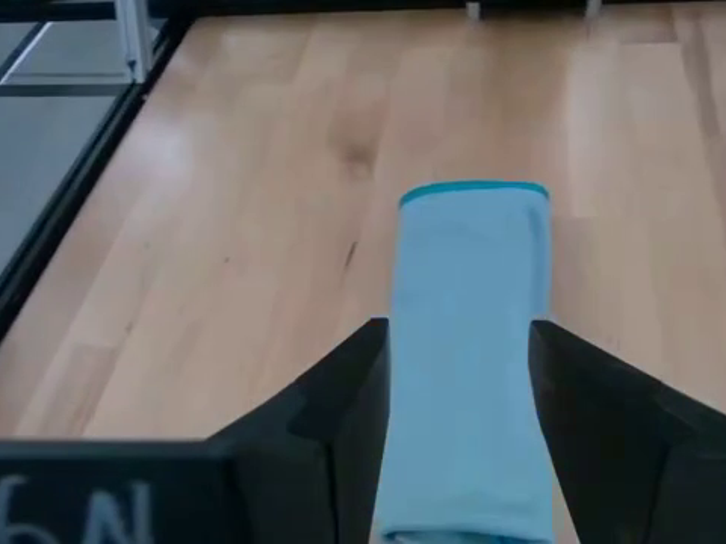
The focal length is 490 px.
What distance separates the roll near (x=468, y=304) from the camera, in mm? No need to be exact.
About 266 mm from the camera.
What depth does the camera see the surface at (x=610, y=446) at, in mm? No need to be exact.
65 mm, roughly.
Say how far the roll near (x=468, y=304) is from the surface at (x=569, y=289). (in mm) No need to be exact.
About 75 mm, straight-line.
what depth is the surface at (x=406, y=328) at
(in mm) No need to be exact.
267 mm.
